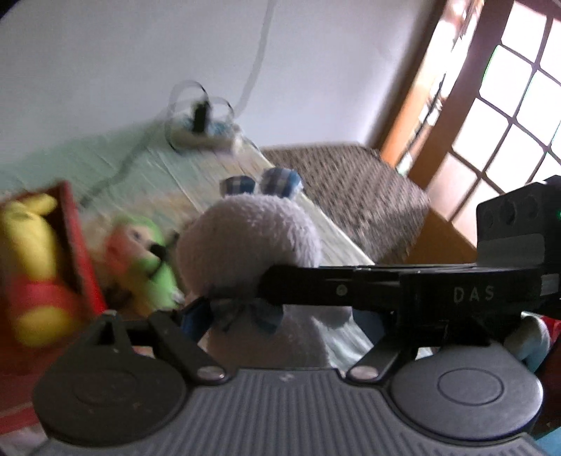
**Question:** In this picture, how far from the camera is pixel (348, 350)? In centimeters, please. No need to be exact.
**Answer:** 30 cm

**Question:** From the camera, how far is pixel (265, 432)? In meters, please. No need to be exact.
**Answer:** 0.04 m

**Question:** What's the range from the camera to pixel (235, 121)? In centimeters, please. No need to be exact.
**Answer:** 75 cm

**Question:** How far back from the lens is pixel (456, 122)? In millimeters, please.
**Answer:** 1059 mm

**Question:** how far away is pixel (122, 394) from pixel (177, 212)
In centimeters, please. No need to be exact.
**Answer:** 39 cm

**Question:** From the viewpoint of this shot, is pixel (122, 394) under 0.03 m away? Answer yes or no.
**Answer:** no

